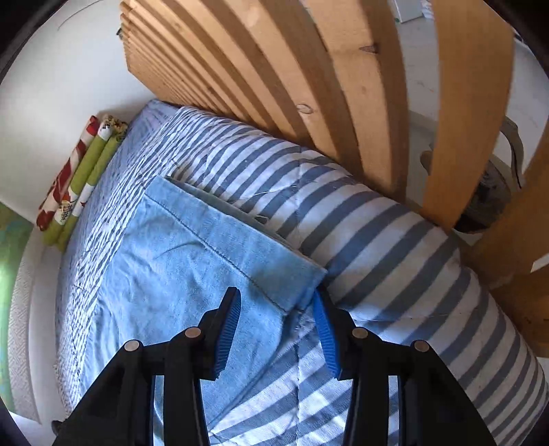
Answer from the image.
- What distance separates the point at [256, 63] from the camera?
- 4.5 inches
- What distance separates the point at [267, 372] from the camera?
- 3.9 inches
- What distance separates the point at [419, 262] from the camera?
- 3.4 inches
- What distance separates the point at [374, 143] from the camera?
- 4.1 inches
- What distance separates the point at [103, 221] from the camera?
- 13.6 inches
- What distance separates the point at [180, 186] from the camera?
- 7.6 inches
